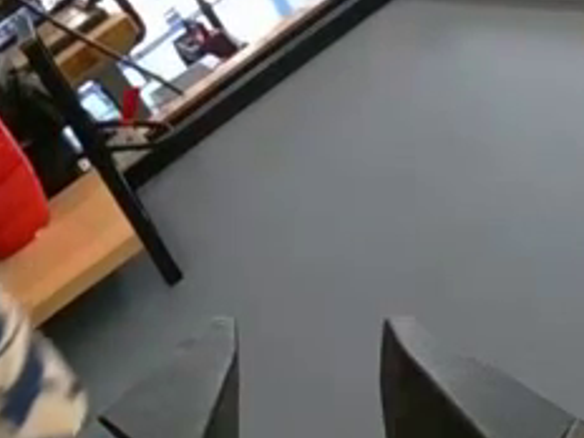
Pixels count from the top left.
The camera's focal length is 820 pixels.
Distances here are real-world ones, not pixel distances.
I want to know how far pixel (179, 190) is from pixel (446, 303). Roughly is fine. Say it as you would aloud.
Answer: eleven inches
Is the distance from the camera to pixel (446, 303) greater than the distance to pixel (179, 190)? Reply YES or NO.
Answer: NO
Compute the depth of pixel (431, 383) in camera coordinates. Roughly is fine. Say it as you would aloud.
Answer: three inches
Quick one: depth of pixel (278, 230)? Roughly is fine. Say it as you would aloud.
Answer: eighteen inches
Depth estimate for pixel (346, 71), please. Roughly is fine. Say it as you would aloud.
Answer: twenty-three inches
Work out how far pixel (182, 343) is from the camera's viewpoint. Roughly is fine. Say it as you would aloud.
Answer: seventeen inches
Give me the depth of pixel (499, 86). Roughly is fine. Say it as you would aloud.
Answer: eighteen inches
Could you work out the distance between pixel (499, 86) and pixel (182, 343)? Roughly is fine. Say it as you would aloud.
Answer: nine inches
